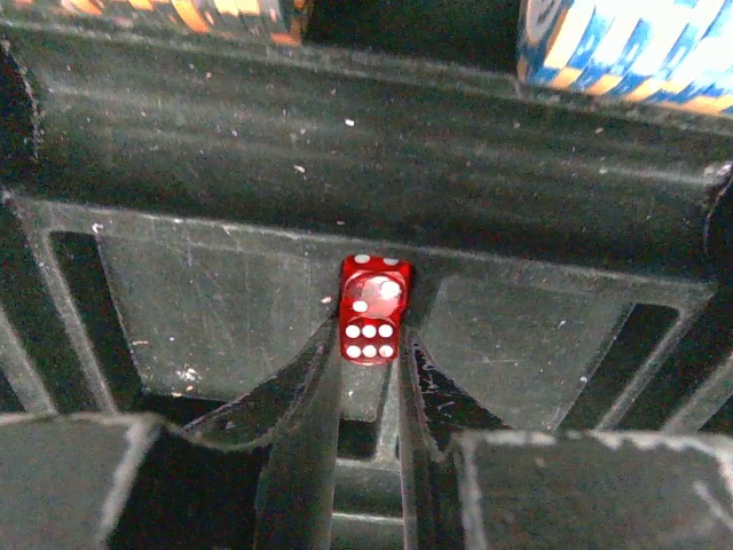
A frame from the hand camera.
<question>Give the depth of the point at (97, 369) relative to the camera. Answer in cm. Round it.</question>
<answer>17</answer>
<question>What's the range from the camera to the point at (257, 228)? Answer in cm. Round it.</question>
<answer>12</answer>
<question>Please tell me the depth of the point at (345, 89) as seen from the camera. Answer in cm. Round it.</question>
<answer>11</answer>
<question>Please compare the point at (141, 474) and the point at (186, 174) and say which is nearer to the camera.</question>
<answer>point at (141, 474)</answer>
